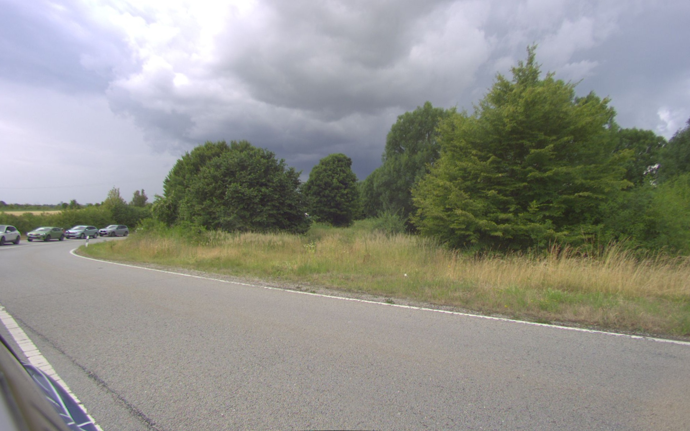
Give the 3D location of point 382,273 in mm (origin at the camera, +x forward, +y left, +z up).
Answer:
(9422, -1138, -1513)

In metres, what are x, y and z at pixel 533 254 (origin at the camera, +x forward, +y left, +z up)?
(10.25, -5.53, -1.12)

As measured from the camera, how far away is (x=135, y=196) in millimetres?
69806

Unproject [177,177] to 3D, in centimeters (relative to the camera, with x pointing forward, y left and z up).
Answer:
(3197, 1444, 323)

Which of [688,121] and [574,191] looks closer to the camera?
[574,191]

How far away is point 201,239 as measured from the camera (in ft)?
67.2

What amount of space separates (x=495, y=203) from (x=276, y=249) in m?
10.4

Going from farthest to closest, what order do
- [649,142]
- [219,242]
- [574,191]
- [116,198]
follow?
[116,198] → [649,142] → [219,242] → [574,191]

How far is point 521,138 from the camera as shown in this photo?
11.4 m

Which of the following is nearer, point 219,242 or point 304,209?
point 219,242

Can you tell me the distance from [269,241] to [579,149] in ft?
44.6

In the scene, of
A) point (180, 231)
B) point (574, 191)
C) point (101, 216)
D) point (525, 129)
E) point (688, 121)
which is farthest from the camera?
point (101, 216)

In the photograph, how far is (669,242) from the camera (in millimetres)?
9559

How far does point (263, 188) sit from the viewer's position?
23577 millimetres

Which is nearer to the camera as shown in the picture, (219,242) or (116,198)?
(219,242)

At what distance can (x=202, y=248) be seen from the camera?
18.2 metres

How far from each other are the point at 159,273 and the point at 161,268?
169 centimetres

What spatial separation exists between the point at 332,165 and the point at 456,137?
36.0 meters

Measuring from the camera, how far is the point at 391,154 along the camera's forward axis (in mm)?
25352

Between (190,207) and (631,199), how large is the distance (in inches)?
901

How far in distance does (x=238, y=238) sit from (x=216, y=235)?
2.82m

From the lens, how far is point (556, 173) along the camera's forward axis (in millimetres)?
10962

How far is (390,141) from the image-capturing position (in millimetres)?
24447
